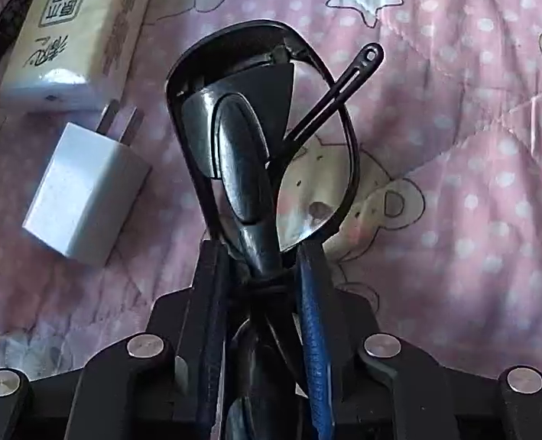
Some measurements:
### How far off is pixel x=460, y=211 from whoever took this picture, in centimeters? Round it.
14 cm

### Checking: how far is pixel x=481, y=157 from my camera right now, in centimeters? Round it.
14 cm

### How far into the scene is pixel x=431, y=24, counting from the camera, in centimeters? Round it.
15 cm

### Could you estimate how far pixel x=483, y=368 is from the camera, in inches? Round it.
5 in

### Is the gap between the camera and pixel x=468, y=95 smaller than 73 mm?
No

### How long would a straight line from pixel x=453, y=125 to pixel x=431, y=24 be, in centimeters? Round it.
4 cm

